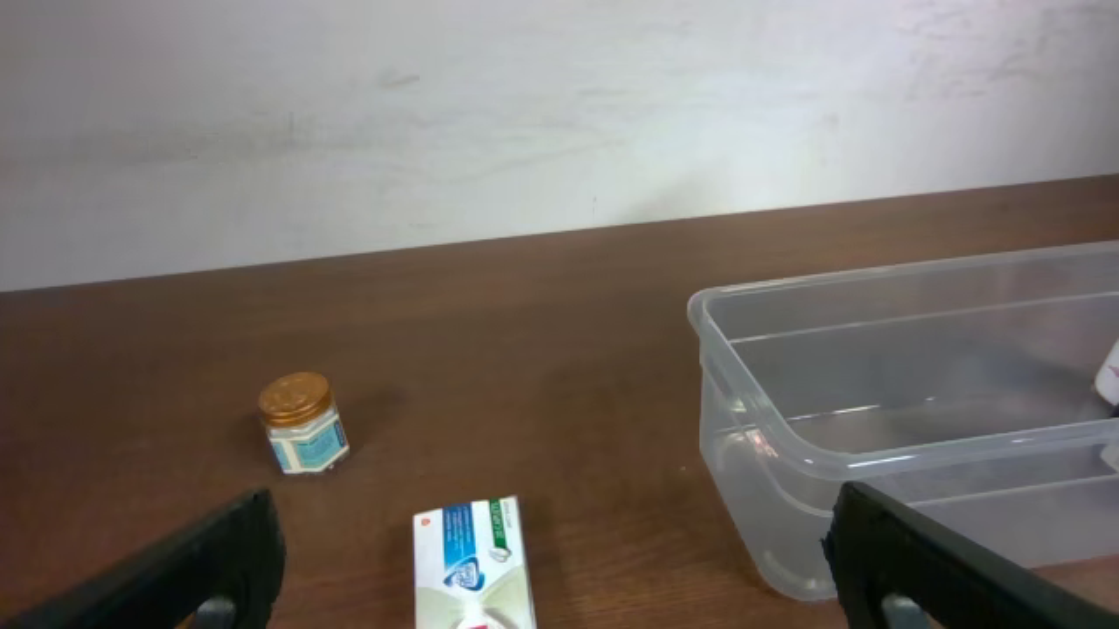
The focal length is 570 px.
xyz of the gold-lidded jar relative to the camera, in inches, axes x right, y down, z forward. (-5.6, 2.2, 12.2)
